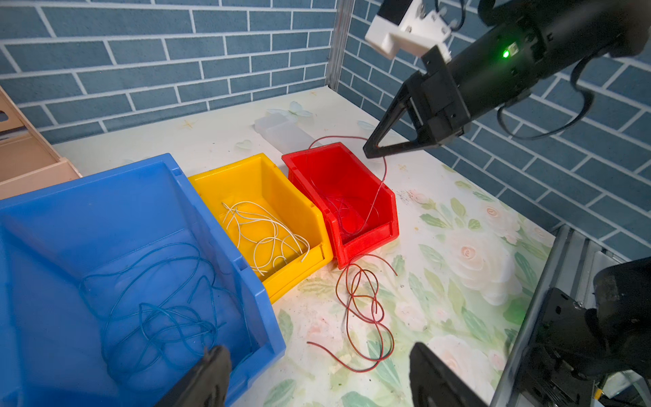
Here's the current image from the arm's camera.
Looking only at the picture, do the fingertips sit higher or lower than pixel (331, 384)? higher
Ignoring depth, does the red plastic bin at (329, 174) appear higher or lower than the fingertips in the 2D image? higher
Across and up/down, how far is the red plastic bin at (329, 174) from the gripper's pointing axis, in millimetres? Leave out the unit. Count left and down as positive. [-20, 36]
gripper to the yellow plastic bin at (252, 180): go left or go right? left
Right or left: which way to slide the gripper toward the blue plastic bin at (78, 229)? left
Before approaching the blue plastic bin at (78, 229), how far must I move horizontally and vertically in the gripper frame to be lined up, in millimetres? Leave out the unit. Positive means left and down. [252, 30]
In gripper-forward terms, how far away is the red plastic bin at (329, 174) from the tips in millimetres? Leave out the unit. 346
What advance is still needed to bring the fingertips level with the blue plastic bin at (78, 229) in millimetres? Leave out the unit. 147
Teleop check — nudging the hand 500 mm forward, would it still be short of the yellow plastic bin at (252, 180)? nope
